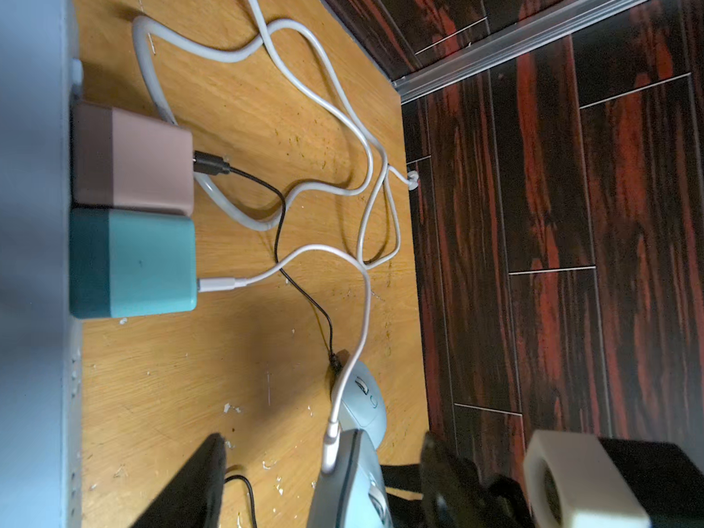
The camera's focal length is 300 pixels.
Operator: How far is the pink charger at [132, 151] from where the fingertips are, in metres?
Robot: 0.130 metres.
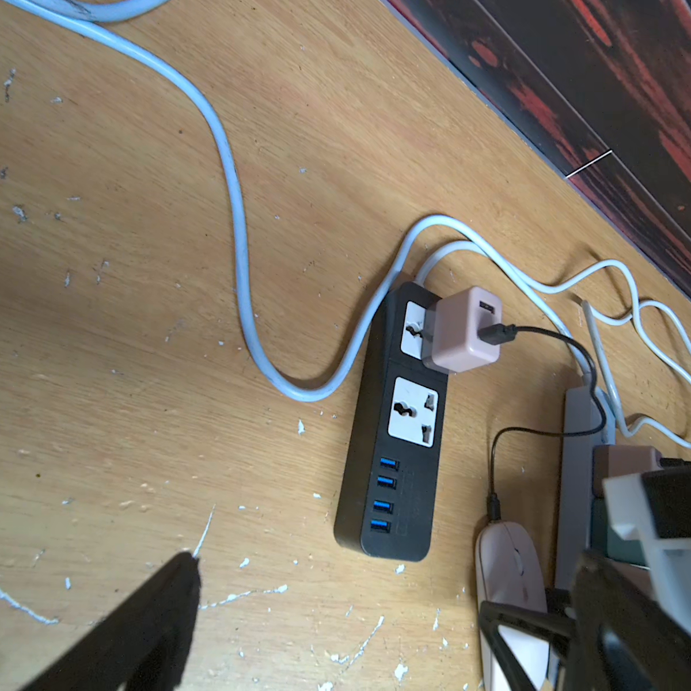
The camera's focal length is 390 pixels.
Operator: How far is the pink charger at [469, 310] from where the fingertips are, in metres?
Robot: 0.152 metres.
